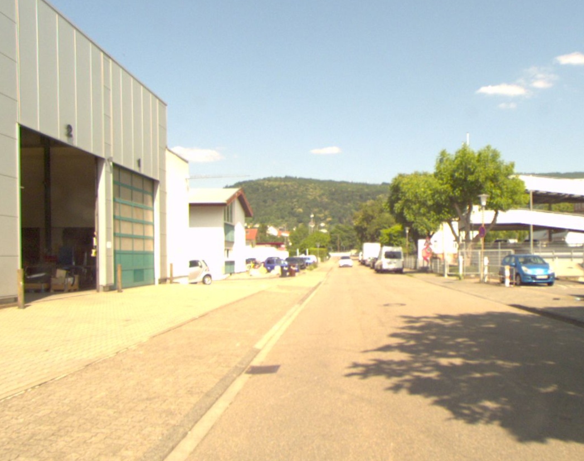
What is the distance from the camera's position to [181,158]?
26887mm

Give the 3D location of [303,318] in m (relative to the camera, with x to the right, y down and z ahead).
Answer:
(0.41, 2.41, 13.63)

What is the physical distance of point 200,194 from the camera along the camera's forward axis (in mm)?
38207

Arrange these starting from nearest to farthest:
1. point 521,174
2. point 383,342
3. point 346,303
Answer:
point 383,342, point 346,303, point 521,174

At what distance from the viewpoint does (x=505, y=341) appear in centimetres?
894

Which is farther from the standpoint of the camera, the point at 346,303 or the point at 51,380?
the point at 346,303

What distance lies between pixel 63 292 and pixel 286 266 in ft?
63.1

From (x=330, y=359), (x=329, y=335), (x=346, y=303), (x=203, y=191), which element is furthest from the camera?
(x=203, y=191)

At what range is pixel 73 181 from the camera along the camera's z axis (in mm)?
25484

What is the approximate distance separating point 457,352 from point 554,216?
39.7 metres

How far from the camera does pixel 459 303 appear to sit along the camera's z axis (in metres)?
16.3

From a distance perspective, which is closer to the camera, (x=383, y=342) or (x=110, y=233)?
(x=383, y=342)

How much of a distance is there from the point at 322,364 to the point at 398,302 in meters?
9.29

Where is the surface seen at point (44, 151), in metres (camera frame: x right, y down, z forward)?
(-11.51, -3.67, 25.60)

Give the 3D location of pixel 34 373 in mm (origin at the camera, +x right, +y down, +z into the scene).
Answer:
(-3436, 1962, 7159)

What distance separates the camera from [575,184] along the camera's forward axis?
4179cm

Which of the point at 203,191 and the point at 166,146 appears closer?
the point at 166,146

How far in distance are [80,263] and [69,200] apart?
123 inches

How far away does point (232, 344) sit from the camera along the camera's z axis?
31.6ft

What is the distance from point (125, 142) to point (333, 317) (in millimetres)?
11619

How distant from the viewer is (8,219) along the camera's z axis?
13460 mm

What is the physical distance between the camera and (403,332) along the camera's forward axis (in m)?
10.3

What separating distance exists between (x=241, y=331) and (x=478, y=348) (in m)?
5.15
